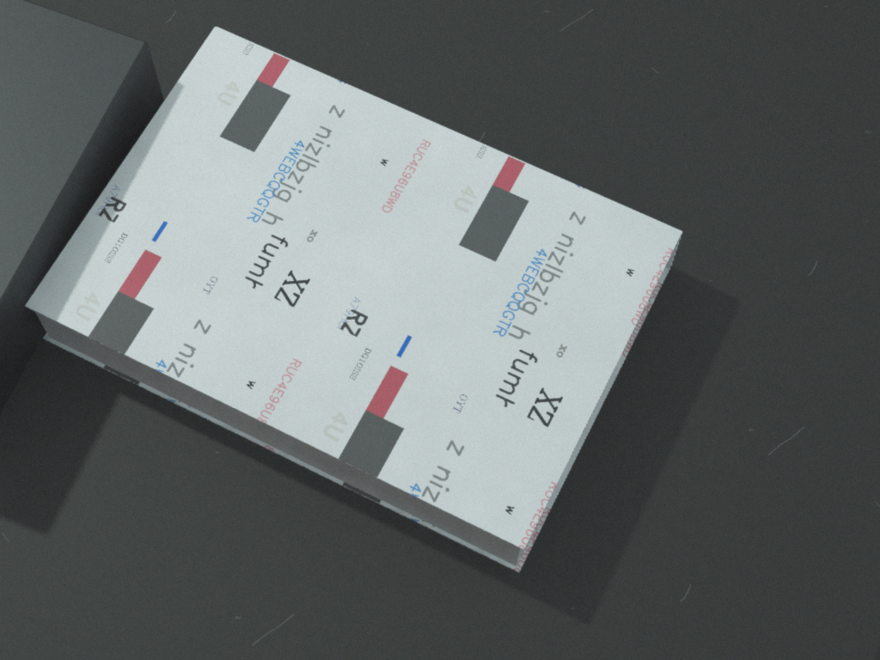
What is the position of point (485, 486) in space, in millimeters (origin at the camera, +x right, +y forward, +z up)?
(17, 577, -58)

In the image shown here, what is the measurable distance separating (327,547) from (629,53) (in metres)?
0.26

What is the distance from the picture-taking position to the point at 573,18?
70.2 centimetres

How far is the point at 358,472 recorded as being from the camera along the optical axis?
58.9 cm

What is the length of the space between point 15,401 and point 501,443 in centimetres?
19.8

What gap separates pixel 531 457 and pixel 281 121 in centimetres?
17.7

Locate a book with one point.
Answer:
(360,292)

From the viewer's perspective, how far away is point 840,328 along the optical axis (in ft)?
2.10

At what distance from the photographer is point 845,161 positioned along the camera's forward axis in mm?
673

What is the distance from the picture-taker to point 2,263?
1.937 feet

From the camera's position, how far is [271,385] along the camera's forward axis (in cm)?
59.3

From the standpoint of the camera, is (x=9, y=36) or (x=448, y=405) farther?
(x=9, y=36)

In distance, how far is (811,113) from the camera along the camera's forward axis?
683mm

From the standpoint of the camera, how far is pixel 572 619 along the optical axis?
0.59 m

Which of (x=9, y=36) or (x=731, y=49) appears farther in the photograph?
(x=731, y=49)

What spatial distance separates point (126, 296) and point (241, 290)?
0.04 metres

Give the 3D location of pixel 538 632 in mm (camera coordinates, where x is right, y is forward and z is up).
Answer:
(37, 588, -114)

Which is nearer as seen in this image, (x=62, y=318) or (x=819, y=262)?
(x=62, y=318)
